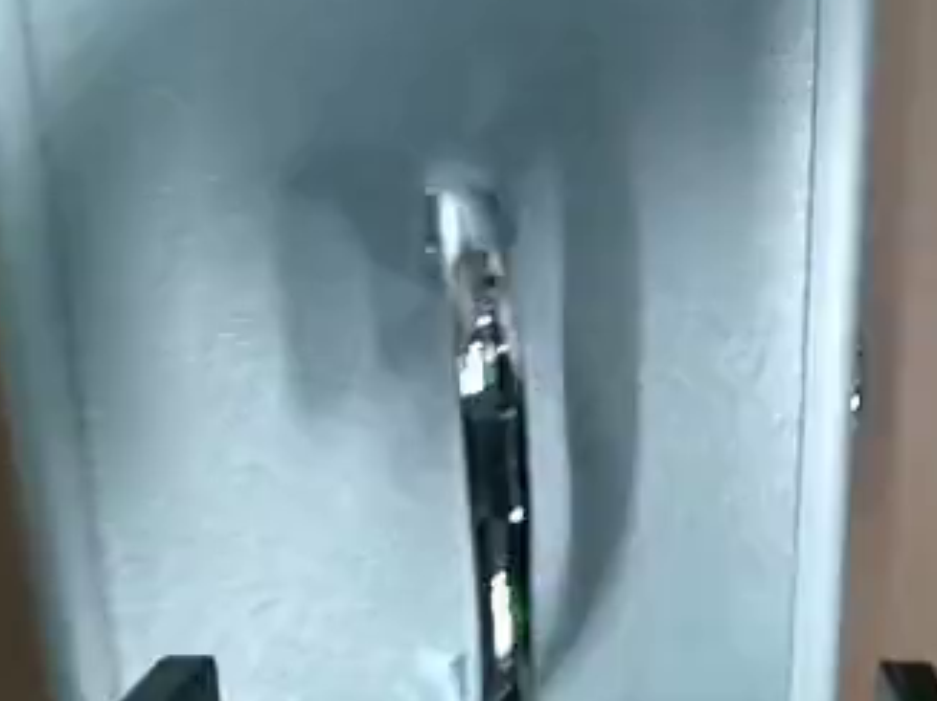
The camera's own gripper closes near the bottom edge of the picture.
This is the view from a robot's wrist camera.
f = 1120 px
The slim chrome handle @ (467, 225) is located 7 centimetres from the end effector's fingertips.
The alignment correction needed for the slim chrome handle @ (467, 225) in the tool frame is 2 centimetres to the left and 6 centimetres up.
